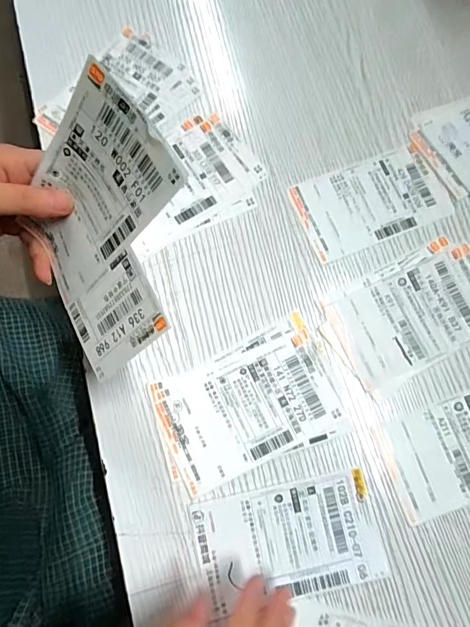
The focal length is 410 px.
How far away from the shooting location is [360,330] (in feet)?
1.070

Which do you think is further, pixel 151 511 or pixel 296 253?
pixel 296 253

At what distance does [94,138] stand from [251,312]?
0.551ft

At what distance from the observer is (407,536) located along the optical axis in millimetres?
294

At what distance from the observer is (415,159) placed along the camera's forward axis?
36.3cm

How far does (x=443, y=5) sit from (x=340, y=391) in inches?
15.70

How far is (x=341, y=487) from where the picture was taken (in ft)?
0.986

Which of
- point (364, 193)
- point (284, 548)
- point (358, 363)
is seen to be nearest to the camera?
point (284, 548)

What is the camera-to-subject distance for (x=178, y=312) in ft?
1.076

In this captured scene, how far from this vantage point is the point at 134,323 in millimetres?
234

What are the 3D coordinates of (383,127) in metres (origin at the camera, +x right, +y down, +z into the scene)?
(0.135, -0.170, 0.371)

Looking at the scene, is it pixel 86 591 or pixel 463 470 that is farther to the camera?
pixel 86 591

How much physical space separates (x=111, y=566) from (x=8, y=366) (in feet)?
0.644

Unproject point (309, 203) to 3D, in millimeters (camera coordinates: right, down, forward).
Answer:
(65, -95, 350)

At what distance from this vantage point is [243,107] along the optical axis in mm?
369

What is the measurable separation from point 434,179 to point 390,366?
0.567ft

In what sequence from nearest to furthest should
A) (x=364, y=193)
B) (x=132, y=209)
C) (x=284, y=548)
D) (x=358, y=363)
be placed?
(x=132, y=209) → (x=284, y=548) → (x=358, y=363) → (x=364, y=193)

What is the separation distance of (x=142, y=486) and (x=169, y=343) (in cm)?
10.7

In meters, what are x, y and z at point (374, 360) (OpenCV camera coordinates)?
(0.110, 0.037, 0.322)

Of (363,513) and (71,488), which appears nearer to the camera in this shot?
(363,513)

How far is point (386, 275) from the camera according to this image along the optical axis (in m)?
0.337

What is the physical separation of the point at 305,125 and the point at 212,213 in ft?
0.392

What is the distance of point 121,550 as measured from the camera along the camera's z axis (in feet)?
0.941
